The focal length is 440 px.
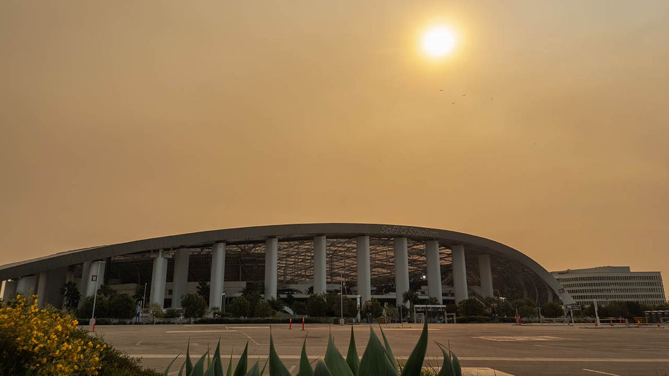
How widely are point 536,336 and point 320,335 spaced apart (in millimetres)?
14700

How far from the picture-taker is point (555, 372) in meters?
12.7

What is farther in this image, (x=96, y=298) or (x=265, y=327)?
(x=96, y=298)

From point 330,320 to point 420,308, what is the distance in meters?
18.0

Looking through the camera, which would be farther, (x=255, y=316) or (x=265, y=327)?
(x=255, y=316)

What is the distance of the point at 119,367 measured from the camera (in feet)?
27.4

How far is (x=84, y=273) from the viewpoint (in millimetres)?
78688

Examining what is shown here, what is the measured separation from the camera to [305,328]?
4497 centimetres

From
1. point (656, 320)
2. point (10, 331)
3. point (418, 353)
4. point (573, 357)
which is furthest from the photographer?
point (656, 320)

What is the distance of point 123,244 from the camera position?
258 feet

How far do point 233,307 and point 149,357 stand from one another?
52043 millimetres

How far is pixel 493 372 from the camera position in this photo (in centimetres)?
1043

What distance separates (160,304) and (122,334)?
153ft

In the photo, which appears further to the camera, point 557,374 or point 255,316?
point 255,316

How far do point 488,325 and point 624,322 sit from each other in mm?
20727

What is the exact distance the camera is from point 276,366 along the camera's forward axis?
169cm

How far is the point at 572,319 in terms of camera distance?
202 feet

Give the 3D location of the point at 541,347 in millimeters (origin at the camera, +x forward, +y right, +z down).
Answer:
(20703, 9658, 7481)

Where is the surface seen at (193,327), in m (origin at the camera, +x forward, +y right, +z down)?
(46.34, -14.73, 14.65)

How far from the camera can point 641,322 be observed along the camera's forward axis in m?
63.3

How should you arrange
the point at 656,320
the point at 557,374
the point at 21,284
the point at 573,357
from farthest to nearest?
the point at 21,284 > the point at 656,320 > the point at 573,357 > the point at 557,374

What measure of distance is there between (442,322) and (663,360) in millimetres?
60699

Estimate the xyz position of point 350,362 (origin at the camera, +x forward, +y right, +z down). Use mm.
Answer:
(2262, 84, 894)
